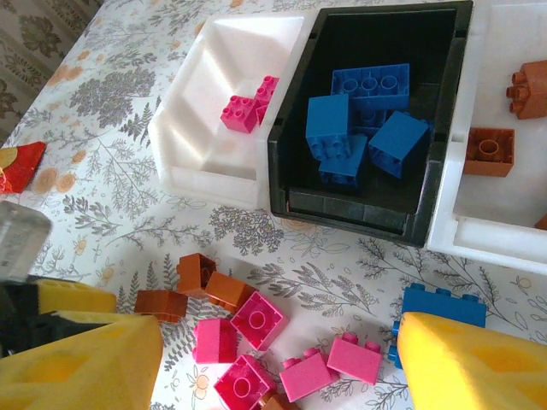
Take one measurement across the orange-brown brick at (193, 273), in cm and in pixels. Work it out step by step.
True span ≈ 3.4 cm
Edges: (186, 294), (200, 255)
Span in pixels = √((200 - 186)² + (294 - 255)²) = 41 px
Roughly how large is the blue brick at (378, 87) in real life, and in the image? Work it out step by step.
True span ≈ 6.4 cm
Edges: (330, 89), (408, 86)
Span in pixels = √((408 - 330)² + (89 - 86)²) = 78 px
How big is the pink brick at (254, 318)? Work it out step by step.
True span ≈ 3.5 cm
Edges: (242, 307), (276, 337)
Span in pixels = √((276 - 242)² + (337 - 307)²) = 45 px
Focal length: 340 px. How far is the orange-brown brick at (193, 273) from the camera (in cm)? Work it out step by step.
Distance from the camera = focal length · true span / span in pixels = 340 · 3.4 / 41 = 28.2 cm
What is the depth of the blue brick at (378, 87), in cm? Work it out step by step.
Distance from the camera = focal length · true span / span in pixels = 340 · 6.4 / 78 = 27.9 cm
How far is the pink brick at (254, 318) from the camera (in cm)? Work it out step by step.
Distance from the camera = focal length · true span / span in pixels = 340 · 3.5 / 45 = 26.4 cm
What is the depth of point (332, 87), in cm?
28.8
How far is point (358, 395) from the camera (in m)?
0.231
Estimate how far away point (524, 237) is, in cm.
20.0
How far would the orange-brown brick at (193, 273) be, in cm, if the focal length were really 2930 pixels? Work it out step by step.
Distance from the camera = focal length · true span / span in pixels = 2930 · 3.4 / 41 = 243.0 cm
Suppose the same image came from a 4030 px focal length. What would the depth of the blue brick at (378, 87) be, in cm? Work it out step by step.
Distance from the camera = focal length · true span / span in pixels = 4030 · 6.4 / 78 = 330.7 cm
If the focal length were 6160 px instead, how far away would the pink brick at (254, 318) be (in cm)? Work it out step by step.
Distance from the camera = focal length · true span / span in pixels = 6160 · 3.5 / 45 = 479.1 cm
